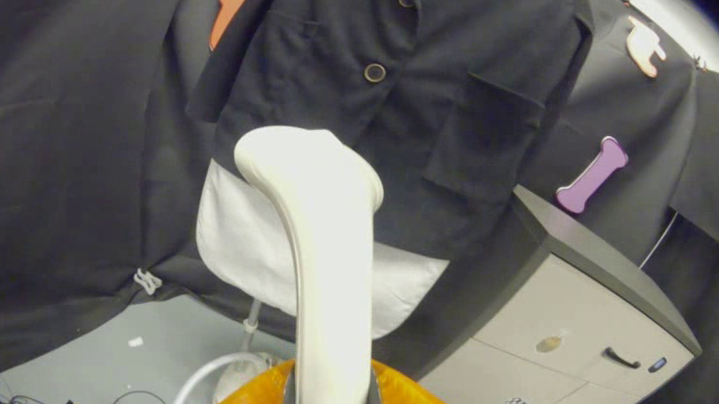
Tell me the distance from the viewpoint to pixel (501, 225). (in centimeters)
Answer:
36.8 centimeters
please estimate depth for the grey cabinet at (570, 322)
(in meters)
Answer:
0.275 meters
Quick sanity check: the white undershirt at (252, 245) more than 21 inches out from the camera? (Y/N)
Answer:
N
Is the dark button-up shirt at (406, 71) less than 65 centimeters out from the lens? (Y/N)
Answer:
Y
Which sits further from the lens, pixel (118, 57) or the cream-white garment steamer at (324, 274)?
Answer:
pixel (118, 57)
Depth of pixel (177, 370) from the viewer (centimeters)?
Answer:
97.3 centimeters
